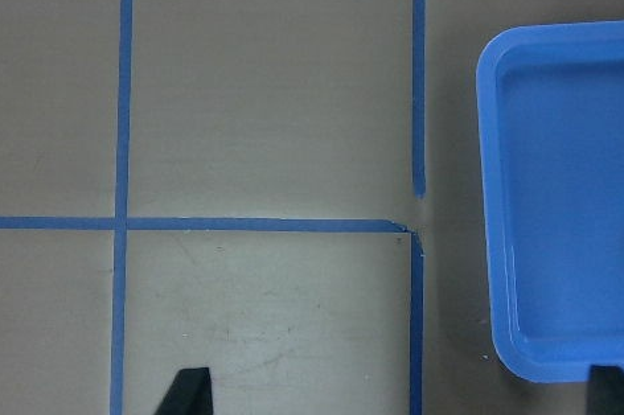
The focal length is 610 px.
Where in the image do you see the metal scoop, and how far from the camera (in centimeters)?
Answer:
Not in view
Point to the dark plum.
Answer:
Can't see any dark plum
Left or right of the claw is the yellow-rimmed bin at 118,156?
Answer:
Not in view
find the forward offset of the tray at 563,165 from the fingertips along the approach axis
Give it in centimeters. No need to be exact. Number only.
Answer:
33
